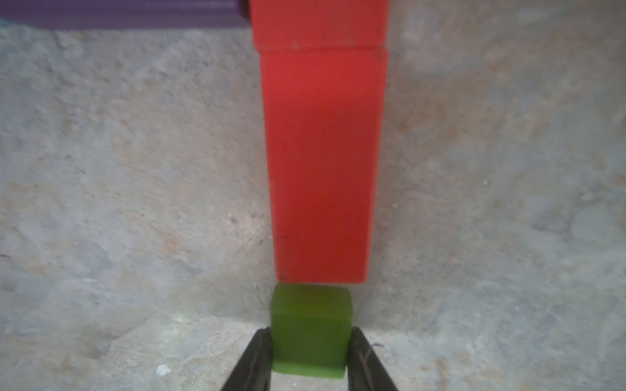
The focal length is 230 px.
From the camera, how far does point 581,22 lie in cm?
6.3

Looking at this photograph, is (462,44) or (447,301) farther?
(447,301)

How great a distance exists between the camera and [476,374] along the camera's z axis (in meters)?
0.107

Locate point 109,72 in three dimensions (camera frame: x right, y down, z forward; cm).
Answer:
(-6.2, -3.5, 7.1)

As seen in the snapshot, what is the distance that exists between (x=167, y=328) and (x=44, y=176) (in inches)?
3.03

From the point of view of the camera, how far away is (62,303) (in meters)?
0.108

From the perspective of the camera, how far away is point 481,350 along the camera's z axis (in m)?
0.102

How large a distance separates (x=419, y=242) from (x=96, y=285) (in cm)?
14.1

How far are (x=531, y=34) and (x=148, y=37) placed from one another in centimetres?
10.6

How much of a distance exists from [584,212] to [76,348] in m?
0.230

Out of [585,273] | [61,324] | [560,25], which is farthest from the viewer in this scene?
[61,324]

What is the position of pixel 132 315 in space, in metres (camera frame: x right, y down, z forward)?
(-0.086, 0.053, 0.108)

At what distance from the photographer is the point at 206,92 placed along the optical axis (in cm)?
7.2

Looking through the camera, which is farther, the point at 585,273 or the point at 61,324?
the point at 61,324

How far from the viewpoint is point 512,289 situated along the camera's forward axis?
0.091m

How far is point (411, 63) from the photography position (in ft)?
0.226

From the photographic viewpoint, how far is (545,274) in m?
0.088

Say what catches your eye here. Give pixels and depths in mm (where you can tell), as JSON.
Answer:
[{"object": "long red block", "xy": [321, 164]}, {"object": "small green block", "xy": [311, 330], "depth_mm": 84}]
